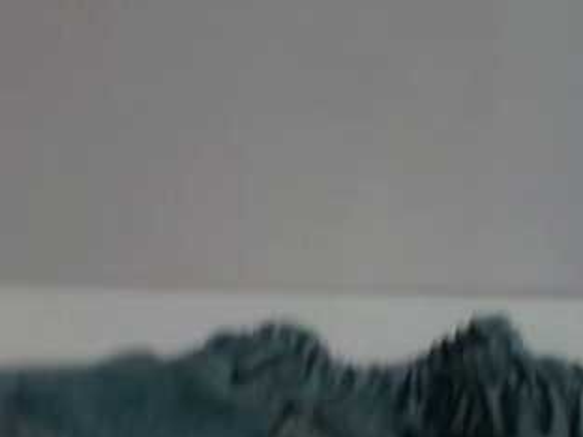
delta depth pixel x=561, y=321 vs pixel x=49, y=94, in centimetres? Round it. Around 18 centimetres
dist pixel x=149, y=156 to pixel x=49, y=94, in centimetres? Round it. Around 6 centimetres
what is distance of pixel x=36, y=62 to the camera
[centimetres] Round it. Around 47 centimetres
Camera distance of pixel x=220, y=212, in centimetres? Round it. Around 56 centimetres
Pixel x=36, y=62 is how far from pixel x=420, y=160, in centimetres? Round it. Around 23 centimetres
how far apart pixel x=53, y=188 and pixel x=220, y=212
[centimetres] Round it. Around 9 centimetres
